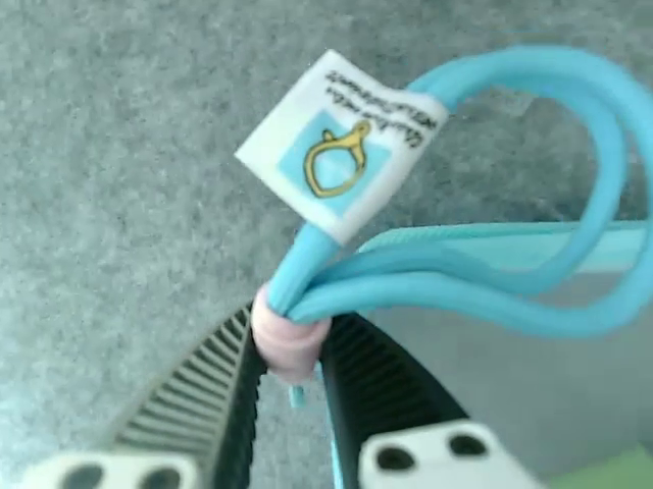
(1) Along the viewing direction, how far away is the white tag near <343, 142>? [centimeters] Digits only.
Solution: 7.9
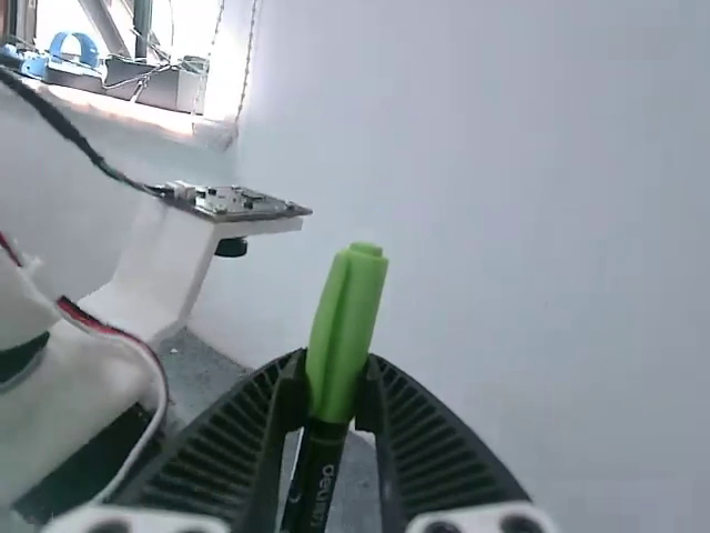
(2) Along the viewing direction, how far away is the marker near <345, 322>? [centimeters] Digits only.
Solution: 11.7
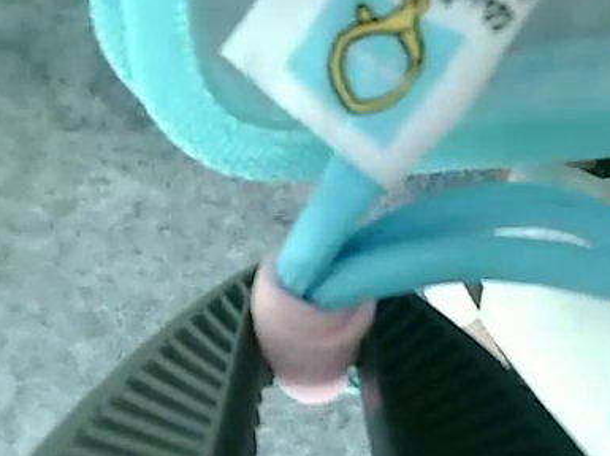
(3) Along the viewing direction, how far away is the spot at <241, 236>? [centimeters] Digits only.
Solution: 16.8
